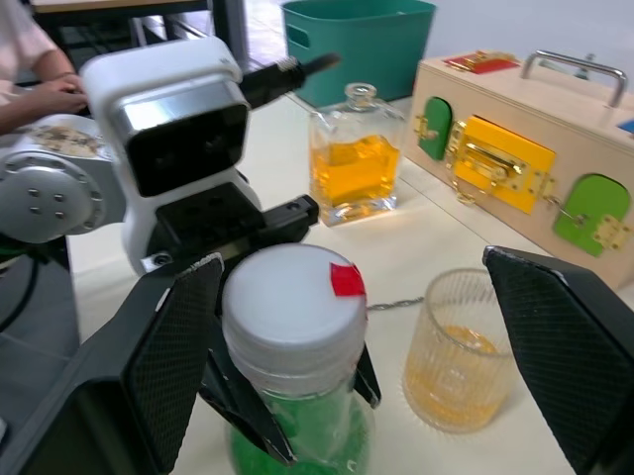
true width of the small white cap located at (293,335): 3.8 centimeters
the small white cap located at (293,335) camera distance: 9.3 centimeters
